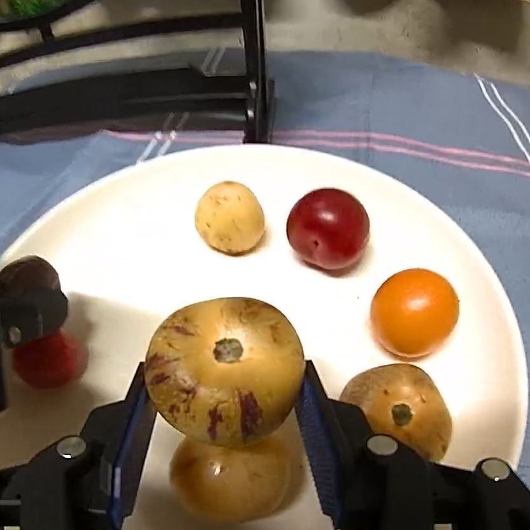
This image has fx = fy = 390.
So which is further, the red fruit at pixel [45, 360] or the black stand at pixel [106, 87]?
the black stand
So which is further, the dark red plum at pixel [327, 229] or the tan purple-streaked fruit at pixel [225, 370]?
the dark red plum
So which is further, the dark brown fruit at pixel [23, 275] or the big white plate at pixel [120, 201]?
the big white plate
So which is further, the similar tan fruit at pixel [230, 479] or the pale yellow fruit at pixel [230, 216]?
the pale yellow fruit
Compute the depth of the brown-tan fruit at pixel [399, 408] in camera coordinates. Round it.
roughly 5 in
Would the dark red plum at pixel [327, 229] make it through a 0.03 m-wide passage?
nope
